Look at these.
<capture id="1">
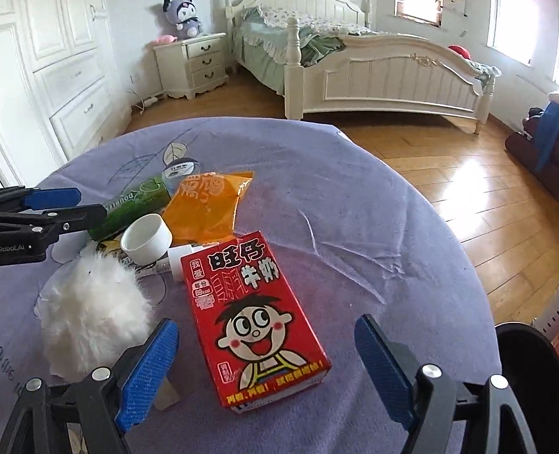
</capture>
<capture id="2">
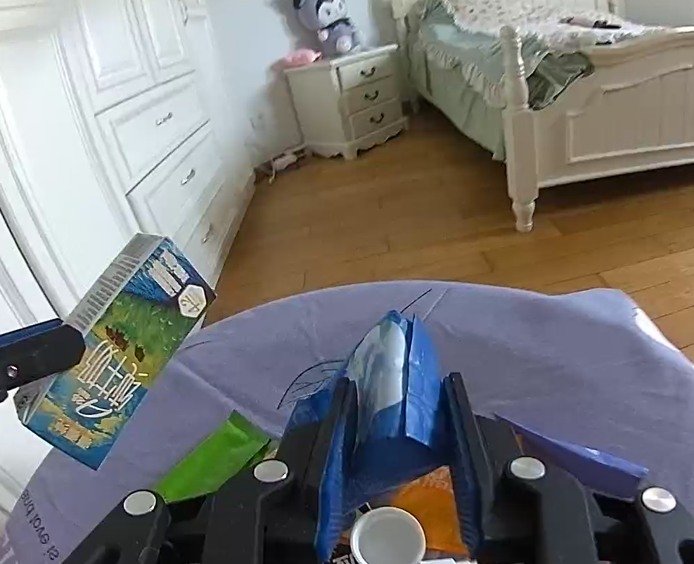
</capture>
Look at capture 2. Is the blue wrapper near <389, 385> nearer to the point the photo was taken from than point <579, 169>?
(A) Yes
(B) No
A
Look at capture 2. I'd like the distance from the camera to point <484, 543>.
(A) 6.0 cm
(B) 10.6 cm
A
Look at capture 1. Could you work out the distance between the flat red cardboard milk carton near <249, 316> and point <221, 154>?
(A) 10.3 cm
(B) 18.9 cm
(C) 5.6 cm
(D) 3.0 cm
B
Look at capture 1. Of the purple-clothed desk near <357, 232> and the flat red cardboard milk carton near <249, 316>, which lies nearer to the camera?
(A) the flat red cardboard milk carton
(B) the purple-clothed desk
A
